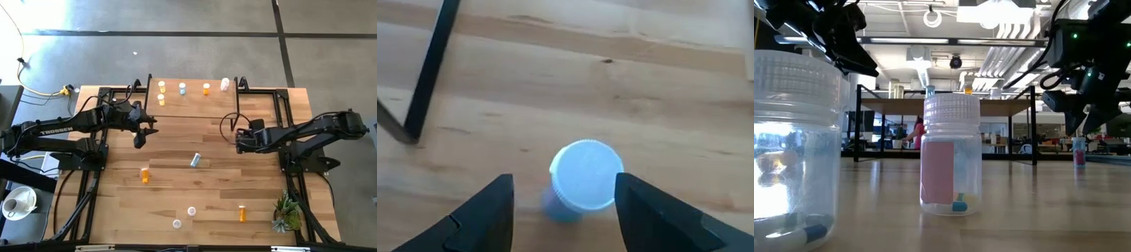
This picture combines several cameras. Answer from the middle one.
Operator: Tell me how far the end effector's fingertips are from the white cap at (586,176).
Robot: approx 9 mm
